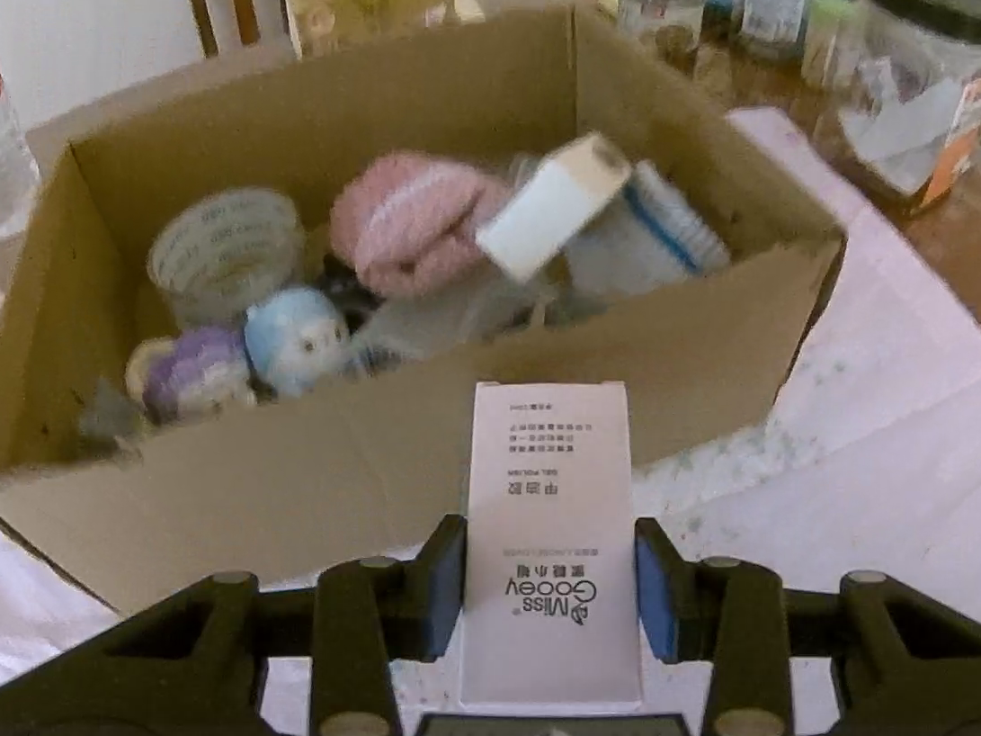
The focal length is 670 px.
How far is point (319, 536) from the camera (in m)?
0.215
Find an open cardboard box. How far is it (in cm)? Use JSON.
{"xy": [344, 480], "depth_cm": 19.2}
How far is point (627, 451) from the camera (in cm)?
15.7
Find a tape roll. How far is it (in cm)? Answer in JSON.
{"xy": [227, 255], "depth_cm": 34.0}
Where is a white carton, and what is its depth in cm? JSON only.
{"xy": [551, 214], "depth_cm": 21.5}
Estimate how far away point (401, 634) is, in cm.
10.0
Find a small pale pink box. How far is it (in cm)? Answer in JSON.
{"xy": [551, 534], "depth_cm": 14.5}
